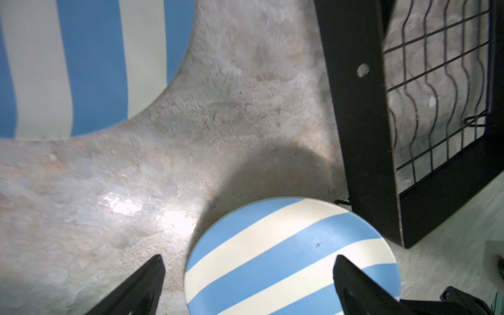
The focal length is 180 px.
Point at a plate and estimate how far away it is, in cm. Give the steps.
Location: (263, 257)
Opposite edges: (190, 256), (393, 256)
Span in the image = 393 - 190 = 203 px
Real span ≈ 18.1 cm
Depth = focal length × real span / span in the image = 180 × 18.1 / 203 = 16.0 cm
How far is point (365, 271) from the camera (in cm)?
16.9
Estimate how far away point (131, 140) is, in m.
0.141
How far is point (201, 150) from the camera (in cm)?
15.9
